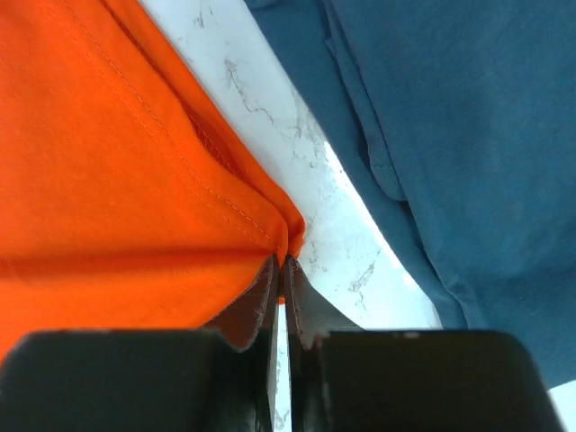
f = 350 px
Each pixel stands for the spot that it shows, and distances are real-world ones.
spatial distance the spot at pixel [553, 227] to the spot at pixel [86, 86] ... 19 cm
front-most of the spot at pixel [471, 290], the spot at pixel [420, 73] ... The spot at pixel [420, 73]
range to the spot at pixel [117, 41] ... 13 cm
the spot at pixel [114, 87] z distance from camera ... 14 cm
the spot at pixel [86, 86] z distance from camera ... 14 cm
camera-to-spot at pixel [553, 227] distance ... 13 cm
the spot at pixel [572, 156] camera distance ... 12 cm
